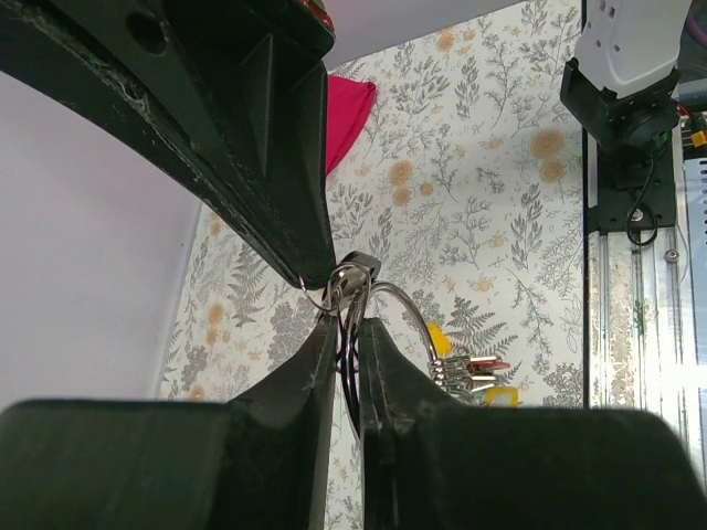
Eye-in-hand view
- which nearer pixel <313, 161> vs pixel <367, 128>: Pixel <313, 161>.
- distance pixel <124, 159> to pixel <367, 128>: 45.6 centimetres.
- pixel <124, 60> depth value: 10.5 centimetres.
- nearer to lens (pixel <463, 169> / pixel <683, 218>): Pixel <683, 218>.
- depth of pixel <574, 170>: 50.4 centimetres.
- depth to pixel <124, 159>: 78.7 centimetres.
